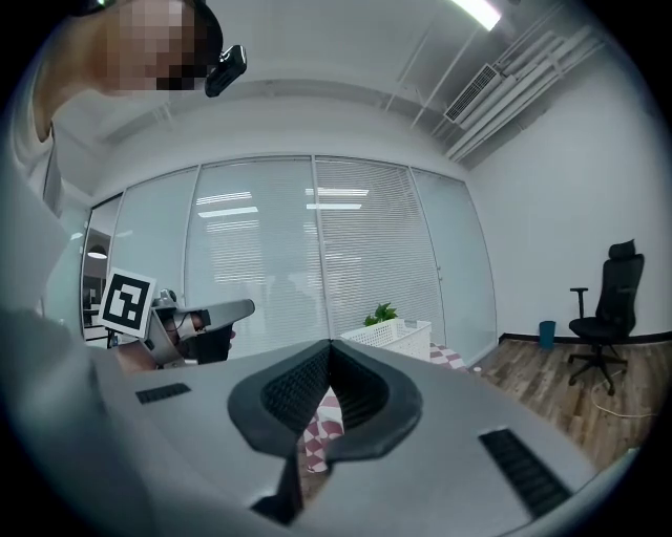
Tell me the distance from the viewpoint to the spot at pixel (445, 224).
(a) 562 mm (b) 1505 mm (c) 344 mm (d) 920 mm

(b) 1505 mm

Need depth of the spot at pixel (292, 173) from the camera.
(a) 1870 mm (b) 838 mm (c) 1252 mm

(c) 1252 mm

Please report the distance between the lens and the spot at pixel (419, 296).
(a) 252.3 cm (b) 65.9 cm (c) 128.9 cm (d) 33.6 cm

(c) 128.9 cm

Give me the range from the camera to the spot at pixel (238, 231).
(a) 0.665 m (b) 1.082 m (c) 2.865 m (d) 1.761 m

(b) 1.082 m

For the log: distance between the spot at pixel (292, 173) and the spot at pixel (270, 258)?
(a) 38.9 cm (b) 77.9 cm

(b) 77.9 cm

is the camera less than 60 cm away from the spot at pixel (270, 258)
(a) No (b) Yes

(a) No

